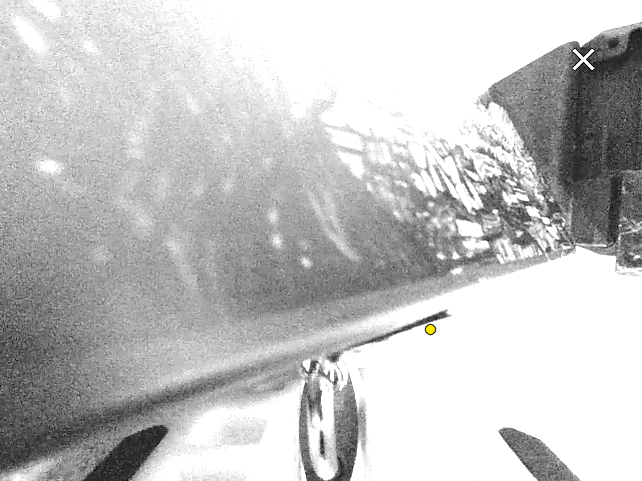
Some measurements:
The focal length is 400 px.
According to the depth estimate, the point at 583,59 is 117 mm from the camera.
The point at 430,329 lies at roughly 179 mm from the camera.
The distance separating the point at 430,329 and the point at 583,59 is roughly 117 mm.
